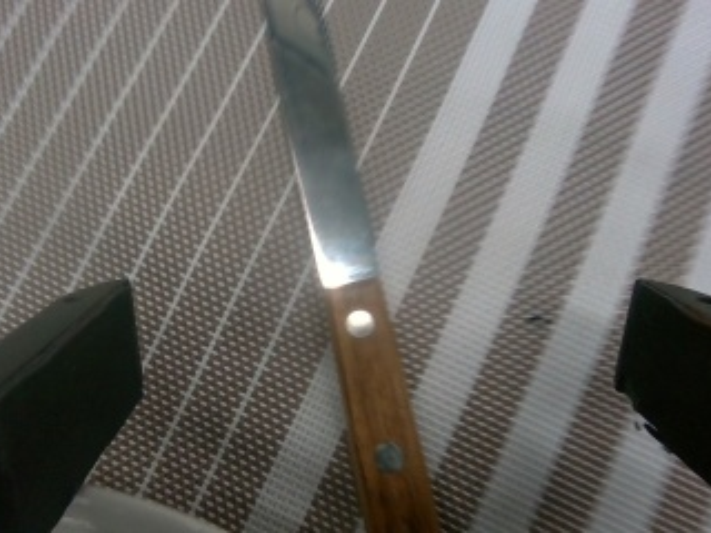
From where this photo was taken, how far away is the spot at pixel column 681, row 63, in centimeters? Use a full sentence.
The spot at pixel column 681, row 63 has a depth from the camera of 12.2 cm.
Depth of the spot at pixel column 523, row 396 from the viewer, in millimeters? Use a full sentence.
The spot at pixel column 523, row 396 is at a depth of 111 mm.
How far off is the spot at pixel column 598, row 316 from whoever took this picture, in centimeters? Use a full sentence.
The spot at pixel column 598, row 316 has a depth from the camera of 11.4 cm.
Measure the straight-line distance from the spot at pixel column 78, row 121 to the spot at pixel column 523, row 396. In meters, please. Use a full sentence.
Between the spot at pixel column 78, row 121 and the spot at pixel column 523, row 396, the distance is 0.129 m.
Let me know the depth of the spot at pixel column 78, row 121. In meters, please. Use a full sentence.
The spot at pixel column 78, row 121 lies at roughly 0.121 m from the camera.
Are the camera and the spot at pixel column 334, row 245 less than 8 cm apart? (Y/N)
N
